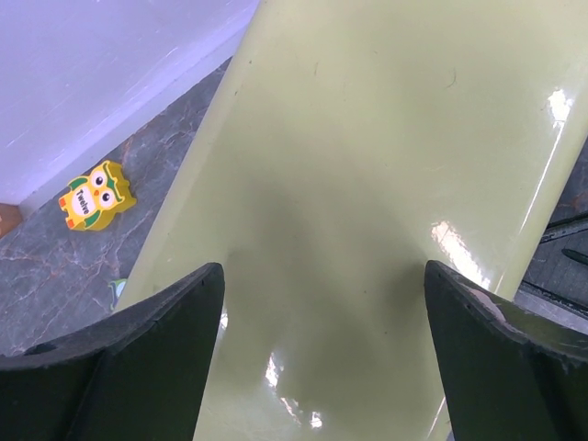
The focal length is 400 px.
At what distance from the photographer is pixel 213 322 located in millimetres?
135

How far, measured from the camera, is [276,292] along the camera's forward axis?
6.26 inches

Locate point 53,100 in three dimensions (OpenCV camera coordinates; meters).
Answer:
(-0.222, -0.111, 0.386)

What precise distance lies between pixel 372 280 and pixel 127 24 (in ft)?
1.09

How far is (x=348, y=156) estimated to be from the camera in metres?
0.16

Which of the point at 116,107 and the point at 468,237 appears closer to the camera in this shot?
the point at 468,237

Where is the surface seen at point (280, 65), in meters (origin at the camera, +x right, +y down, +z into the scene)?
(-0.005, -0.064, 0.164)

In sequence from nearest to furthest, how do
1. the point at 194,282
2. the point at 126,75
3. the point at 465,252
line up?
the point at 194,282 → the point at 465,252 → the point at 126,75

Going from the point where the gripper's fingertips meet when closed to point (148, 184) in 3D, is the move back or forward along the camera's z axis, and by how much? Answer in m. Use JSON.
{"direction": "forward", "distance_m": 0.264}

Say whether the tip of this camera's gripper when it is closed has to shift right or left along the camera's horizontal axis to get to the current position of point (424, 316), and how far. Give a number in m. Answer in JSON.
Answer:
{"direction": "right", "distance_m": 0.039}

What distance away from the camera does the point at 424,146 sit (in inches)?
5.94

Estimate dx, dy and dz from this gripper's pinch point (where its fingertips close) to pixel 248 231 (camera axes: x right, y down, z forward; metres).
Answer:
(-0.029, -0.014, 0.014)

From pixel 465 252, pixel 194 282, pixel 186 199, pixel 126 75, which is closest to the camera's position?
pixel 194 282

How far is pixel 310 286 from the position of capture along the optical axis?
0.513ft

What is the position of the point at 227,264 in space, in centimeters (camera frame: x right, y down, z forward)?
(-2.7, 1.8, 16.4)

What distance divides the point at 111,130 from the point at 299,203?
0.36m

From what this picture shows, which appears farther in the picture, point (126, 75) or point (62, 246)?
point (62, 246)

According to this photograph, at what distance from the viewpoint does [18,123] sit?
38.8 centimetres

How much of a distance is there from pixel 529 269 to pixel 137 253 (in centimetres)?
35.1

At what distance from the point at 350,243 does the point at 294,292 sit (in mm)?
29

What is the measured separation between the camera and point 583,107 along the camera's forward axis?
0.470 feet

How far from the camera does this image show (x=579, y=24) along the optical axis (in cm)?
14.3

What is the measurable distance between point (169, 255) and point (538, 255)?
0.542ft

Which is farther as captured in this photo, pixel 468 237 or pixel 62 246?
pixel 62 246

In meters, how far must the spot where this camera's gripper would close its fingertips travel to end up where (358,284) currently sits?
0.02

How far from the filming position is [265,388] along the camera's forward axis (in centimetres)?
15.8
